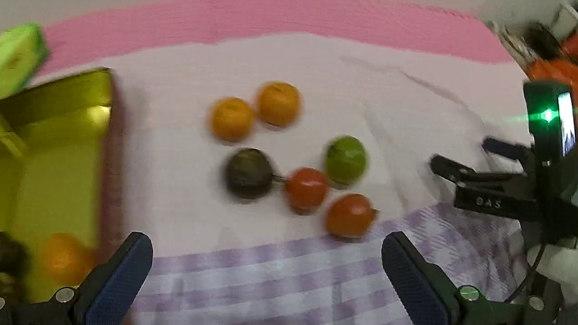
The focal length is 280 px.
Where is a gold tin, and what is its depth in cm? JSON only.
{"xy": [42, 163], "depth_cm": 20.8}
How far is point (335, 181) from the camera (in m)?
0.219
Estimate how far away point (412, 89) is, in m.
0.303
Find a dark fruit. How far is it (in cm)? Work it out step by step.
Pixel: (249, 173)
Endpoints: (227, 191), (269, 160)
Size in pixels = √((269 − 227)² + (191 − 160)²) = 52 px
True size ≈ 3.8 cm
Distance = focal length × true size / size in pixels = 280 × 3.8 / 52 = 20.5 cm
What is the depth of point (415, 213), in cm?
21.1
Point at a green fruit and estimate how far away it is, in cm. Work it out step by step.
Pixel: (345, 161)
Endpoints: (322, 162), (368, 162)
Size in pixels = 368 − 322 = 46 px
True size ≈ 3.6 cm
Distance = focal length × true size / size in pixels = 280 × 3.6 / 46 = 21.9 cm
